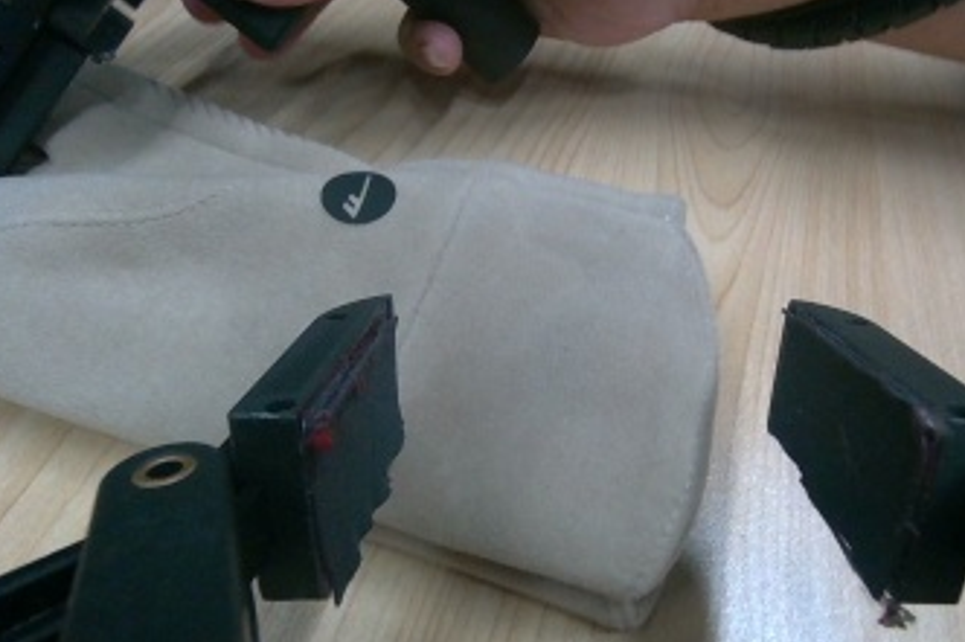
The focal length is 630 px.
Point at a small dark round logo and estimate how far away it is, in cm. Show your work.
Location: (358, 193)
Edge pixels: (321, 197), (393, 197)
Apparent size = 393 - 321 = 72 px
True size ≈ 1.3 cm
Depth = focal length × true size / apparent size = 630 × 1.3 / 72 = 11.4 cm
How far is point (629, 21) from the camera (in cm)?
18.5
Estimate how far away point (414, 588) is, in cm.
11.1
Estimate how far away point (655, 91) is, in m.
0.22
